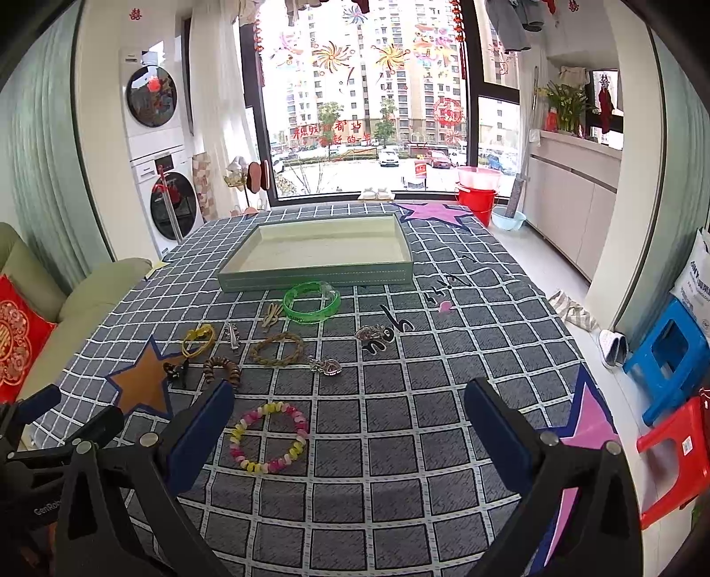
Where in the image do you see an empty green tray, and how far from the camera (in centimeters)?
(320, 277), 37.7 centimeters

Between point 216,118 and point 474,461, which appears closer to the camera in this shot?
point 474,461

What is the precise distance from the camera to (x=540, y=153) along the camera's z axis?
1.45m

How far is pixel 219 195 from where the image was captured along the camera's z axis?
1.95 m

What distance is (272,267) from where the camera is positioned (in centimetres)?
44.5

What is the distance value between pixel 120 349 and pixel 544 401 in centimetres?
54.9

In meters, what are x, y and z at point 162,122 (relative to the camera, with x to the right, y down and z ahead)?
(-1.268, -1.238, 1.228)

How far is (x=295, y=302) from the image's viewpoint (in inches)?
14.39

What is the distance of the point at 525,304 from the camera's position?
12.43 inches

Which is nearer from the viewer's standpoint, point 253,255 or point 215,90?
point 253,255

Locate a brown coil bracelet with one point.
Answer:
(223, 369)

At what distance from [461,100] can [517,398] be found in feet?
7.72

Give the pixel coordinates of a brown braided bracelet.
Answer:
(278, 348)

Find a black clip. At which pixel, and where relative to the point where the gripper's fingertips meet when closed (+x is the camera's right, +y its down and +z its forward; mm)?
[176, 372], offset (-194, 41, 129)

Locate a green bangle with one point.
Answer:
(312, 301)

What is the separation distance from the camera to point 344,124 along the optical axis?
1.89 meters

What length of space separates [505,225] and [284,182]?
75.54 inches

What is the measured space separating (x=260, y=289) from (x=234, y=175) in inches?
74.36

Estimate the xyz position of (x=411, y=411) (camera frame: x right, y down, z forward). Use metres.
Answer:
(0.056, 0.094, 0.222)

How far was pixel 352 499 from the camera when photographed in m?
0.16

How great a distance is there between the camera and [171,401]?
0.24 metres

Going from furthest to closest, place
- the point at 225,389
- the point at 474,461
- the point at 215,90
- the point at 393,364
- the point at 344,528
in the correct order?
the point at 215,90 → the point at 393,364 → the point at 474,461 → the point at 344,528 → the point at 225,389
